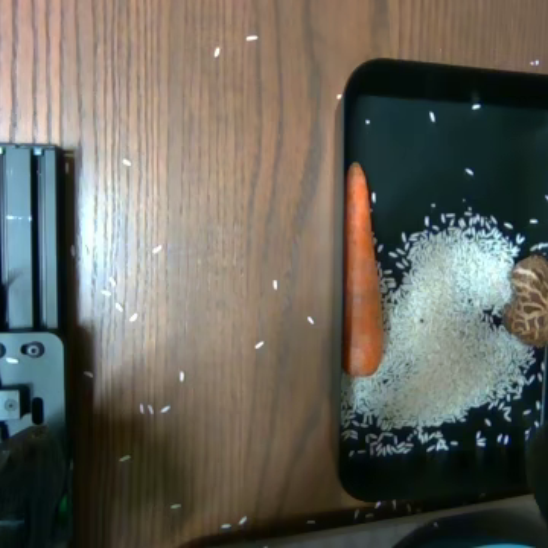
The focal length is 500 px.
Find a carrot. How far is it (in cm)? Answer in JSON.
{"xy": [361, 283], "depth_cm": 31.1}
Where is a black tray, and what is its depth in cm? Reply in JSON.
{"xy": [530, 139], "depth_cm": 35.3}
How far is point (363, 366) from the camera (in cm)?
31.4
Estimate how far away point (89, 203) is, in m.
0.296
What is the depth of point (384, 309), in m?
0.337
